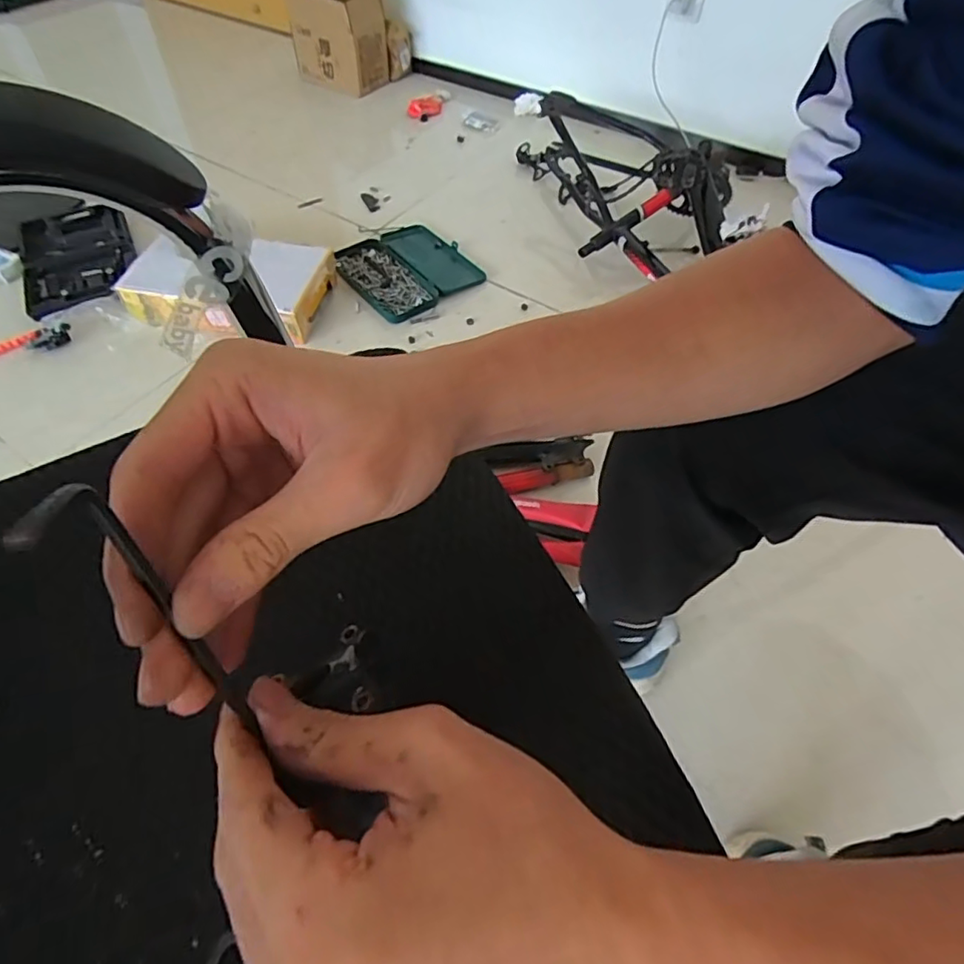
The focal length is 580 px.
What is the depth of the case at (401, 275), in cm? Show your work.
Opposite edges: (334, 255), (485, 280)
Real span ≈ 32.2 cm
Span in the image = √((485 − 334)² + (280 − 255)²) = 153 px
Distance = focal length × real span ÷ span in the image = 580 × 32.2 ÷ 153 = 122.1 cm
